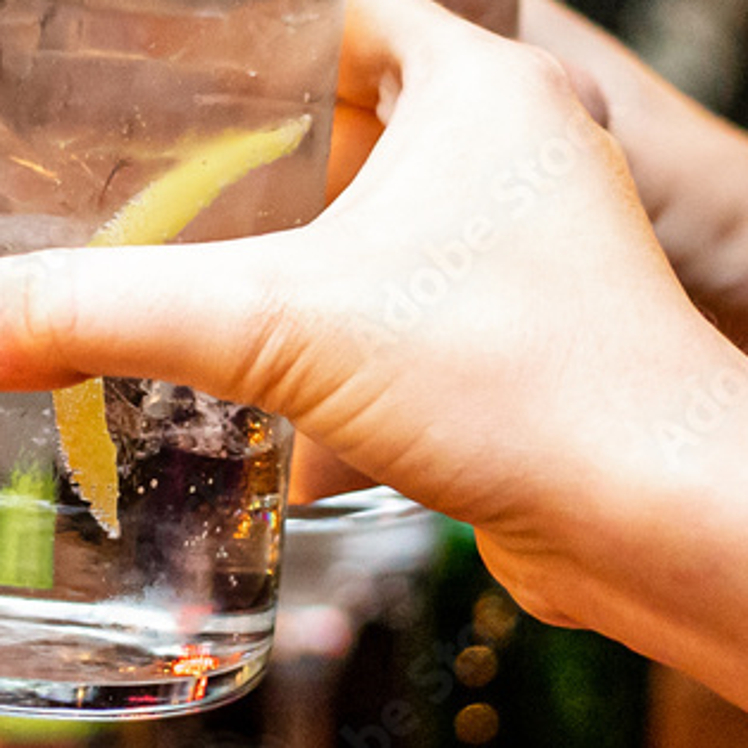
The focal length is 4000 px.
What is the Euclidean distance between the short tumbler glass seen at [32, 120] and the lemon slice seen at [153, 227]? Tell me briefly. Somewhere around 0.02 meters.
How far off is the lemon slice seen at [153, 227] from whoever took this picture? Answer in a sentence. I'd say 0.54 meters.
Give me the longest visible dimension of the lemon slice seen at [153, 227]. Answer in a sentence. I'd guess 0.05 meters.
